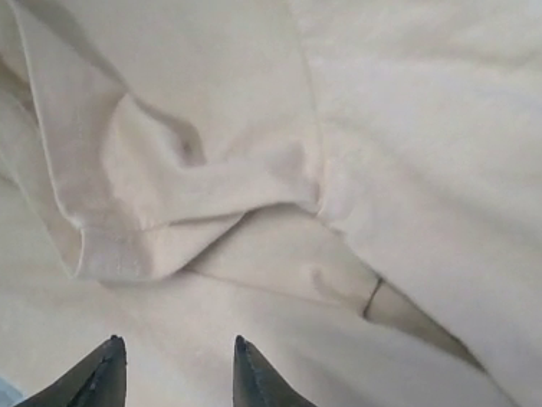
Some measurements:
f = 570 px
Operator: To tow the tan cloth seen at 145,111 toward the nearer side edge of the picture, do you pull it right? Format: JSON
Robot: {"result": "no"}
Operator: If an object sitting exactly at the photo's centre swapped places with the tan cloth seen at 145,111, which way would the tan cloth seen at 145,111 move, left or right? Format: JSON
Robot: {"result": "right"}
